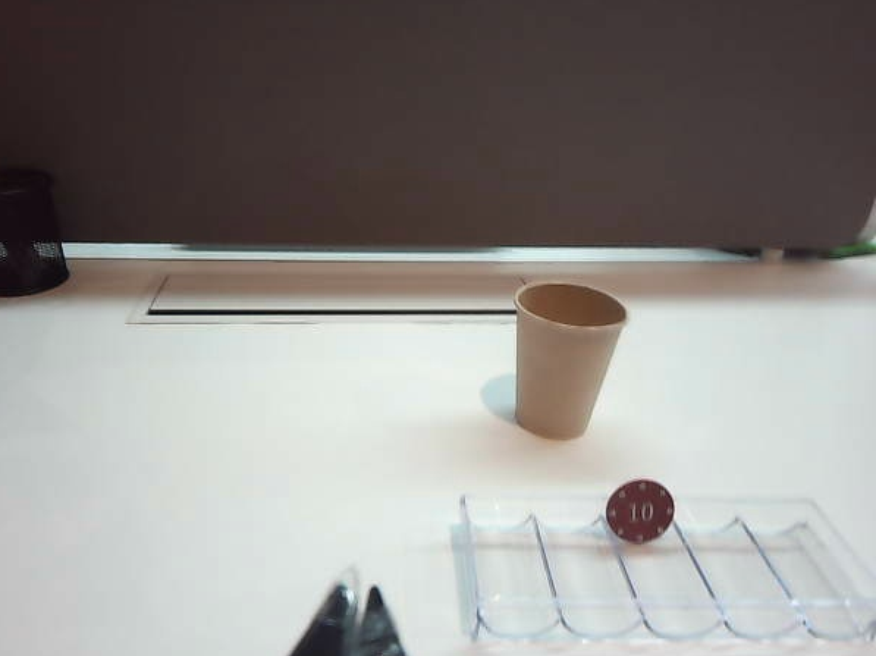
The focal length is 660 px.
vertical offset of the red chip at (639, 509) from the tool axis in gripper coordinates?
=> down: 0.18 m
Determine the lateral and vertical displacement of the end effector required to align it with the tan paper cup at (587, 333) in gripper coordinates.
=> right: 0.11 m, then down: 0.12 m
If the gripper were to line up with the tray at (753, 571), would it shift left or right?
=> right
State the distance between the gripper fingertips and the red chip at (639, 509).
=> approx. 0.31 m
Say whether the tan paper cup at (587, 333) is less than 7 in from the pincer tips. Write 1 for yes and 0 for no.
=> 0
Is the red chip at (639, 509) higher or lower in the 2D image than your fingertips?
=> higher
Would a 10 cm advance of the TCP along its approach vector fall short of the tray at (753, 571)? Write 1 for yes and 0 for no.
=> 1
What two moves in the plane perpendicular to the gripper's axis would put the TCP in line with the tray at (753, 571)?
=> right: 0.19 m, then down: 0.20 m
